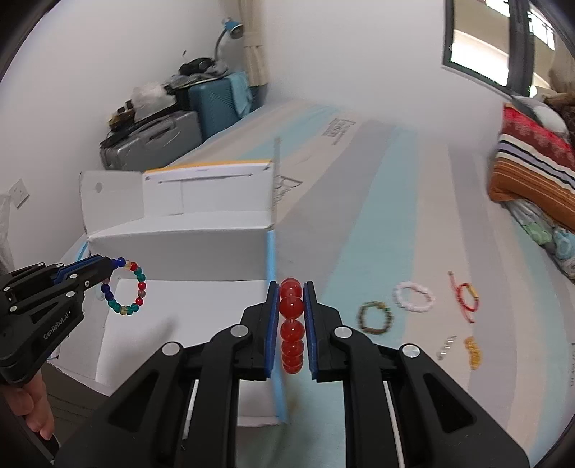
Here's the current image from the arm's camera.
The spot at pixel (187,261) is how far from the camera? 32.2 cm
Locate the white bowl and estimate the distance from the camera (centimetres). I don't see a white bowl.
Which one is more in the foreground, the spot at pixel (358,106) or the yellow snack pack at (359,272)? There isn't a yellow snack pack in this view.
What's the range from the camera to the spot at pixel (295,173)? 64.8 cm
At which pixel can you see a bed, and how far away, in centimetres? (413,223), 49.5 cm
